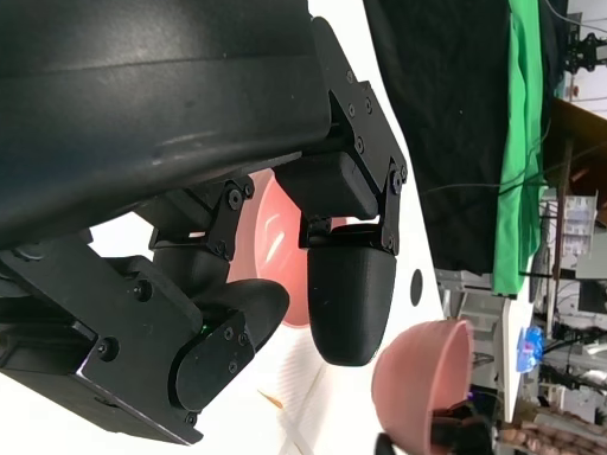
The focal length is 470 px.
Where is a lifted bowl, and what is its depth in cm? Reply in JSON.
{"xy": [422, 384], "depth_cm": 32.7}
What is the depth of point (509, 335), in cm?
127.9
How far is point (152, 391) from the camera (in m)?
0.09
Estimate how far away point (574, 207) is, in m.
0.98
